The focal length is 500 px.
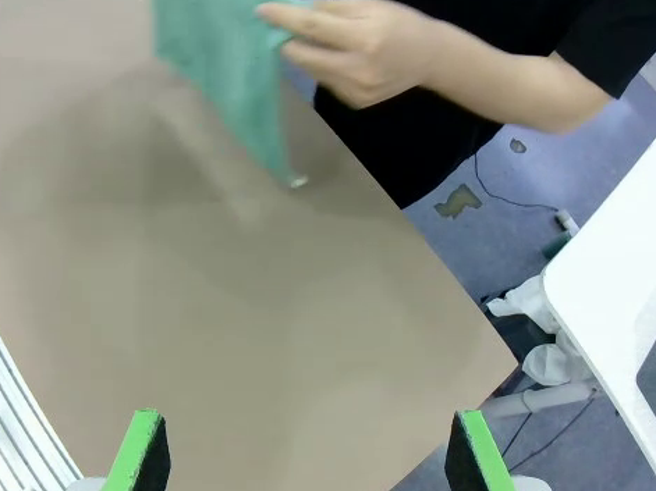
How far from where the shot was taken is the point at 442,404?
0.684 m

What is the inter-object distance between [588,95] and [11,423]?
3.092 feet

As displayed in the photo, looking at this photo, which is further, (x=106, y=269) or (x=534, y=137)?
(x=534, y=137)

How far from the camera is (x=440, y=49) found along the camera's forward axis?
1.516 ft

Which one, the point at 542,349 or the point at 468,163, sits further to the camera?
the point at 468,163

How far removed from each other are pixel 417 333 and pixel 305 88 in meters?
1.496

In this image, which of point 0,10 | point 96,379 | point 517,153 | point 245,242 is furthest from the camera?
point 517,153

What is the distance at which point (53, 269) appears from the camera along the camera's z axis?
24.69 inches

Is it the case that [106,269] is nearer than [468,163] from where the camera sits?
Yes

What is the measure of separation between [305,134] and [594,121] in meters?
2.225

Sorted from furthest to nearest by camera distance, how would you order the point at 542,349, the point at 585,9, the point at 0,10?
the point at 542,349
the point at 0,10
the point at 585,9

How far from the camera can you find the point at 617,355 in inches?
31.66

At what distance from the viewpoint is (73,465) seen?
0.652m

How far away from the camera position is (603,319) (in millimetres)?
823

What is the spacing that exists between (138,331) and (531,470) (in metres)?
1.542

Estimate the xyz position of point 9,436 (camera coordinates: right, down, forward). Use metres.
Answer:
(-0.499, 0.292, 0.639)

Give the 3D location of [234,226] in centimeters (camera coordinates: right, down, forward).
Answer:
(-13.3, -2.9, 71.5)

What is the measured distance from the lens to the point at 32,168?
0.674m

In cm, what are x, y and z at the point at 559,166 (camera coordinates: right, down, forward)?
(108.0, -38.6, 218.1)

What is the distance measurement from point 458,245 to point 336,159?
1.174m

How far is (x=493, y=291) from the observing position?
5.990ft

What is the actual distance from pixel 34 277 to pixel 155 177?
0.755ft

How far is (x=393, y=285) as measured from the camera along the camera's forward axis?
0.737 meters
